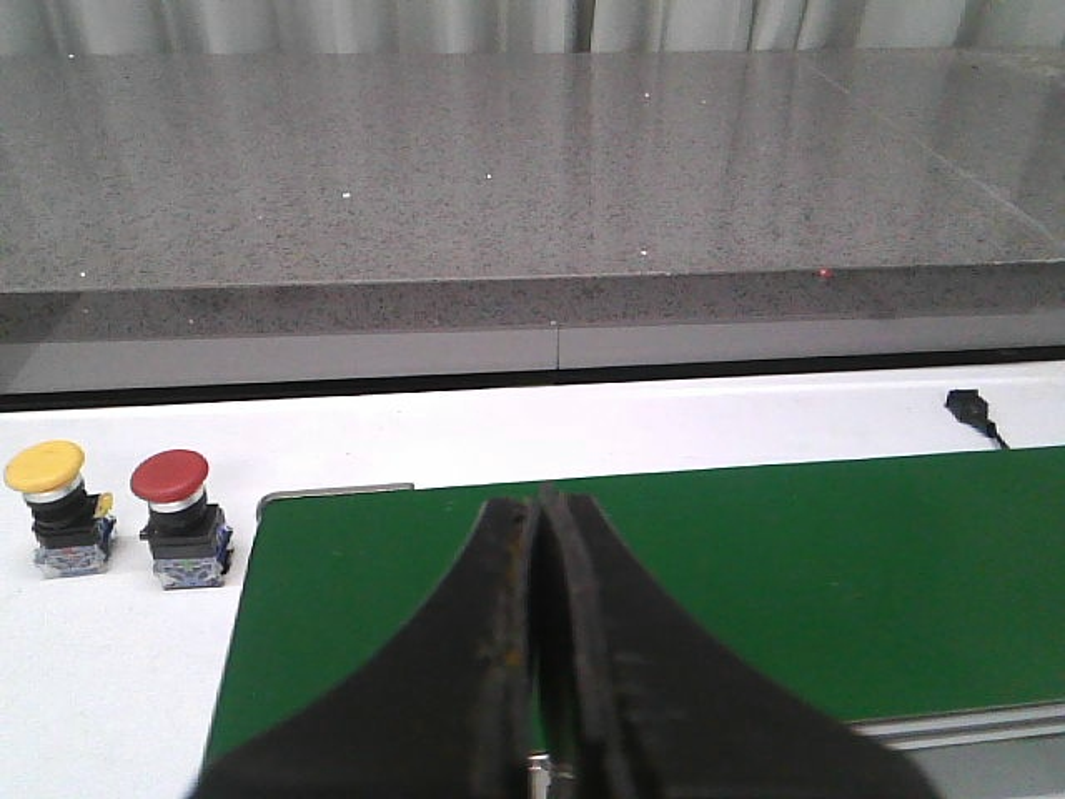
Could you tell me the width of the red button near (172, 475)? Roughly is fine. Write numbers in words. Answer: Four centimetres
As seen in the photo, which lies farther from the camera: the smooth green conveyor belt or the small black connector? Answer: The small black connector
